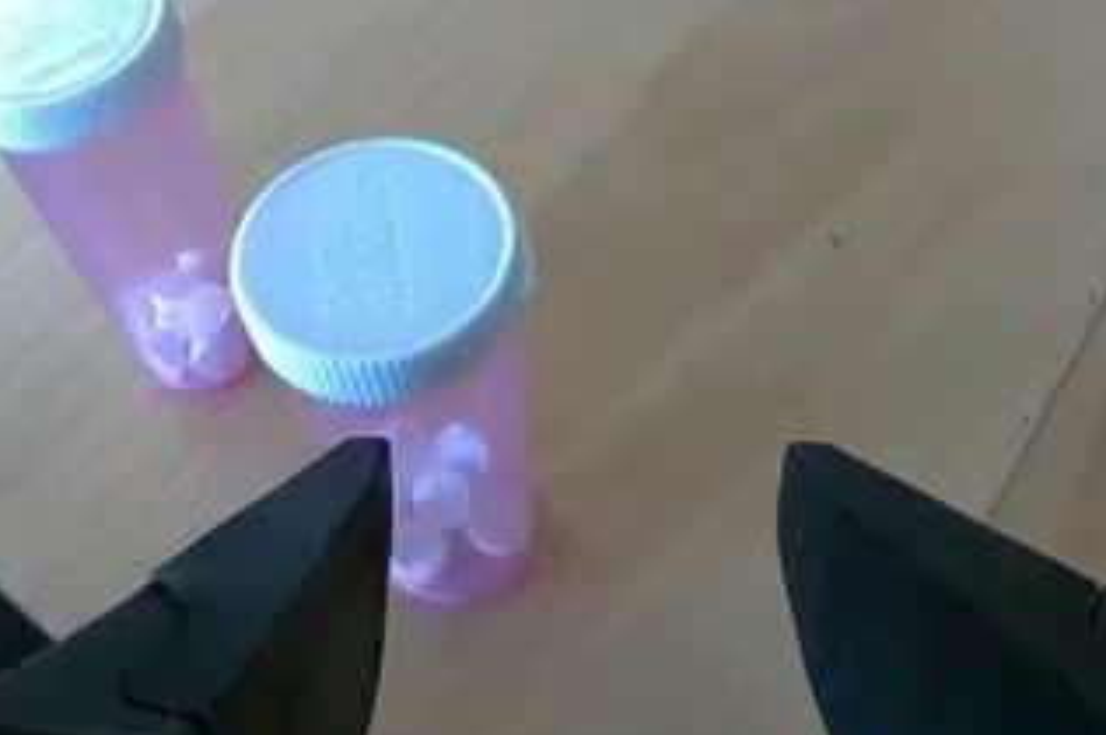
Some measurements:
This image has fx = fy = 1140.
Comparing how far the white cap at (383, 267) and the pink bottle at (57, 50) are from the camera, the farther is the pink bottle.
